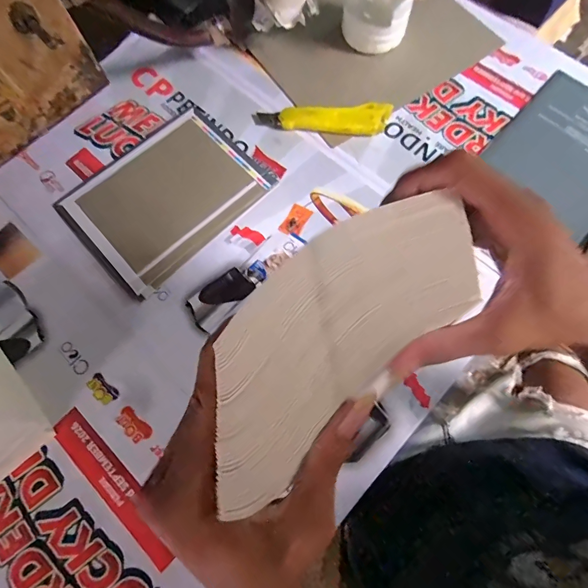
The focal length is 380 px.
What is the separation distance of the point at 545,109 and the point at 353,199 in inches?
10.97

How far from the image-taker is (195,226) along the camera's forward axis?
46.2cm

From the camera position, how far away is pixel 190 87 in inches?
20.20

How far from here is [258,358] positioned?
17.6 cm

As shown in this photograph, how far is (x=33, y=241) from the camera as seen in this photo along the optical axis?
0.447 meters

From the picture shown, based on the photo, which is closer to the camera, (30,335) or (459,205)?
(459,205)

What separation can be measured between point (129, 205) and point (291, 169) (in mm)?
202

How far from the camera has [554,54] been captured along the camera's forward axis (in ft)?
1.669

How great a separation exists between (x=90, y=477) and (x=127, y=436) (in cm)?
4.9

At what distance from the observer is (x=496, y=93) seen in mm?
496

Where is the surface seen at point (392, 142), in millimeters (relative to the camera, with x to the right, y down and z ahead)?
(124, -192, 477)

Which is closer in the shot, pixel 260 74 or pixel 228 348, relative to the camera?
pixel 228 348

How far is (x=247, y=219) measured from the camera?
0.446 meters

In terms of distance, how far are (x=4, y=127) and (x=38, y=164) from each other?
272mm

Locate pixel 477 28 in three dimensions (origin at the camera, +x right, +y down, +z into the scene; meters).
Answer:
(0.256, -0.371, 0.527)

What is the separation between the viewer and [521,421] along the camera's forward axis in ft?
1.742

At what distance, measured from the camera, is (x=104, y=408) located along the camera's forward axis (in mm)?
384

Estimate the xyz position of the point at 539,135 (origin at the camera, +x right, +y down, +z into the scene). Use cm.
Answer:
(31.2, -20.1, 47.9)

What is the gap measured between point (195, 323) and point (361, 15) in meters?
0.430

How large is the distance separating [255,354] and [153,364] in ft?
0.860

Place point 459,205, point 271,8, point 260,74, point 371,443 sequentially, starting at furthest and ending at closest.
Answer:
point 260,74, point 271,8, point 371,443, point 459,205

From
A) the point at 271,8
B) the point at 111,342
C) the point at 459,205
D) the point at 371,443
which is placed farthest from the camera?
the point at 271,8
